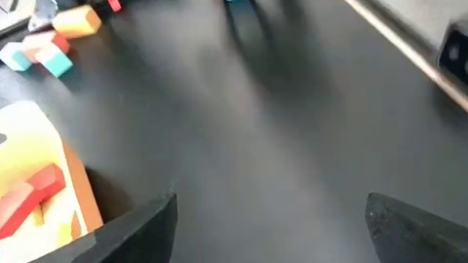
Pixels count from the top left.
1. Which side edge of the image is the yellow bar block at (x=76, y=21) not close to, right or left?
right
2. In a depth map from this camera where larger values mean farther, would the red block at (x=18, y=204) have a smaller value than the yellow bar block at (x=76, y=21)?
yes
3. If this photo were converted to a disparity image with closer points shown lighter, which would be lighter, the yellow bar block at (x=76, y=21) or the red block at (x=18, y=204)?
the red block
